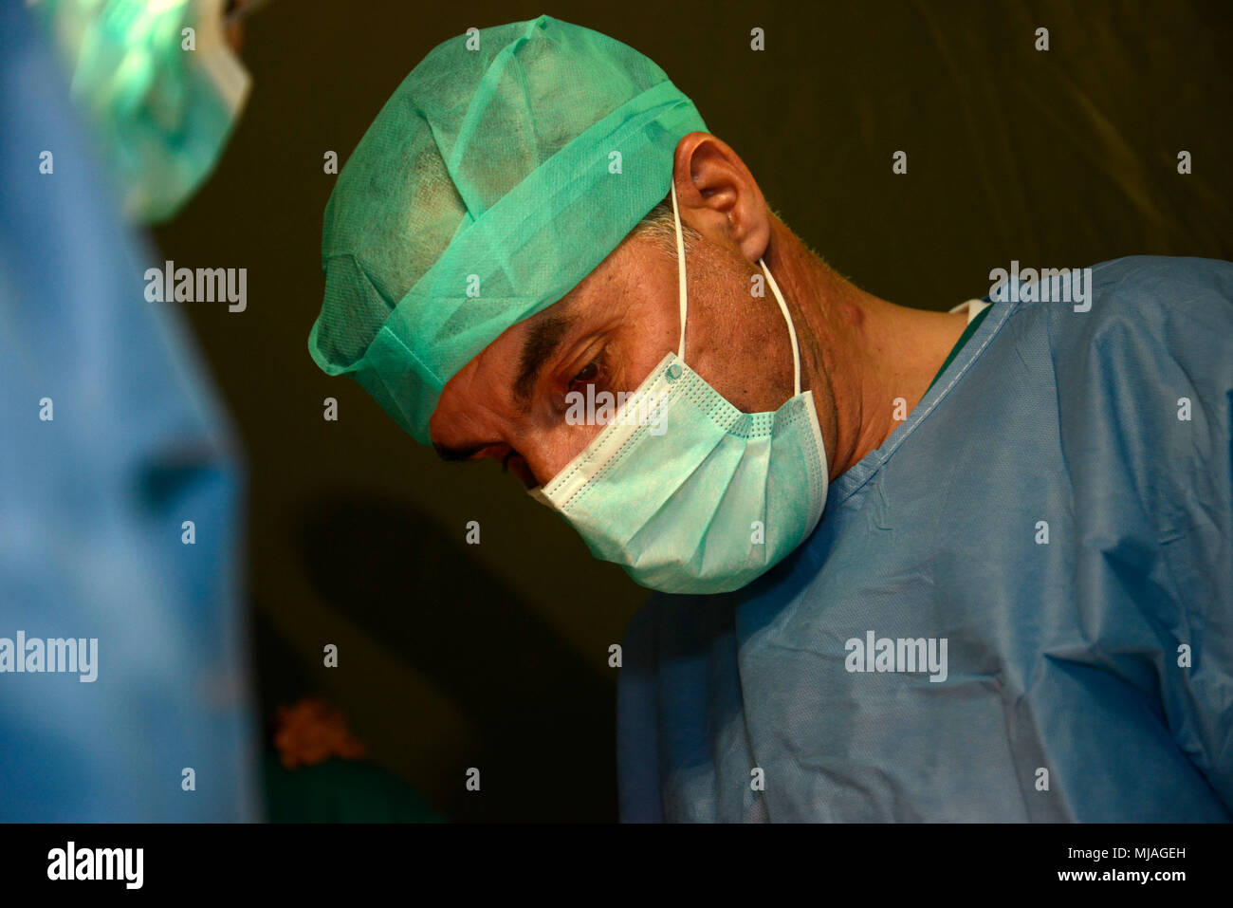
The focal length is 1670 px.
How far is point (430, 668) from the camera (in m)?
0.96
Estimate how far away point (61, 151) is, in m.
0.79
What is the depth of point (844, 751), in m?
0.75
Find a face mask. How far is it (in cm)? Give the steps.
Location: (697, 479)
Opposite edges: (586, 542), (815, 412)
Size in the image = √((815 - 586)² + (542 - 412)²) = 263 px
Physical size ≈ 11.8 cm
Distance = focal length · physical size / size in the image = 1670 · 11.8 / 263 = 74.9 cm
